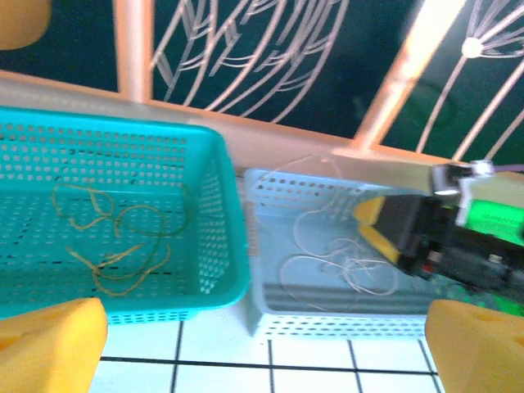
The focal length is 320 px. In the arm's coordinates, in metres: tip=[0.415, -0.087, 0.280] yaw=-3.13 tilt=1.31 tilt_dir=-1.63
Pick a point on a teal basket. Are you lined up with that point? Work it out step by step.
Teal basket: pixel (172, 168)
Going straight down, the gripper lands: below the image
Error right in the image: about -0.077 m
Error up in the image: about 0.321 m
Image right, in the arm's axes = (cos(yaw), sin(yaw)) = (cos(-3.13), sin(-3.13)) = (-1.000, -0.012)
Image up, in the arm's axes = (-sin(yaw), cos(yaw)) = (0.012, -1.000)
Move = error right * image right + error up * image up = -0.077 * (-1.000, -0.012) + 0.321 * (0.012, -1.000) = (0.081, -0.320) m
Goal = tip + move = (0.415, -0.087) + (0.081, -0.320) = (0.496, -0.407) m
Length of the move = sqrt(0.081^2 + (-0.320)^2) = 0.330 m
Lined up (within 0.02 m)? 0.330 >= 0.02, so no
